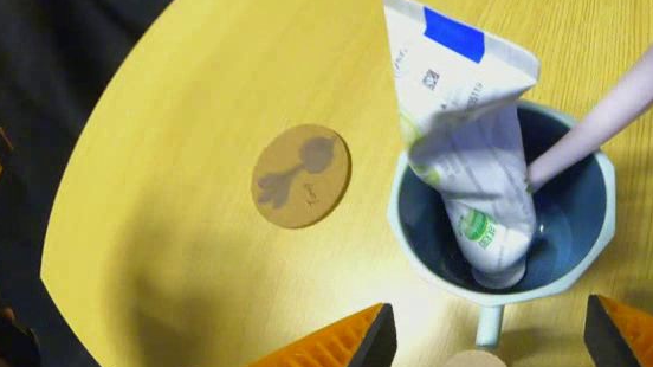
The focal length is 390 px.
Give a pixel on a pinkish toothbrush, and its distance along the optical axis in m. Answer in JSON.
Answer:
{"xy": [639, 78], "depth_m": 0.061}

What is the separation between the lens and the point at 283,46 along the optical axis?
1.131 feet

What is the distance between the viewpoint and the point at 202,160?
0.335 meters

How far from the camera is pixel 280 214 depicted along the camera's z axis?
0.884ft

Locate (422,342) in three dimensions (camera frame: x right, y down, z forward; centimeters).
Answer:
(4.6, 10.3, 19.4)

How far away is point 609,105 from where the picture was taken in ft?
0.241

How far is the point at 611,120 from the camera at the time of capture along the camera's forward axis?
75mm

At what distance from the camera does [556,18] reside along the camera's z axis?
0.724 feet

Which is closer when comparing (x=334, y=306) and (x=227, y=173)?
(x=334, y=306)

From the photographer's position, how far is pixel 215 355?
26.5 centimetres

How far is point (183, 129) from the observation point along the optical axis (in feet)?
1.207

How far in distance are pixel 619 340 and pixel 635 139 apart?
15.1cm

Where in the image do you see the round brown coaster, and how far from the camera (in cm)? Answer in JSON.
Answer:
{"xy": [302, 175], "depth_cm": 27.2}

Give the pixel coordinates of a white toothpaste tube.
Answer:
(461,126)

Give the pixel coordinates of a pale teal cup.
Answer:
(574,214)

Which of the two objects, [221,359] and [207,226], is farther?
[207,226]

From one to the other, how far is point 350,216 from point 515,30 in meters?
0.194

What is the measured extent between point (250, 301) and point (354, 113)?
172mm

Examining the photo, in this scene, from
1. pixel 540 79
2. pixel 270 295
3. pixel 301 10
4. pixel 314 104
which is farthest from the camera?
pixel 301 10

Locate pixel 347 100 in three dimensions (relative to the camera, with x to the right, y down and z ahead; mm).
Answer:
(14, -70, 281)

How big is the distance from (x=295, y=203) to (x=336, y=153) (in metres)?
0.049
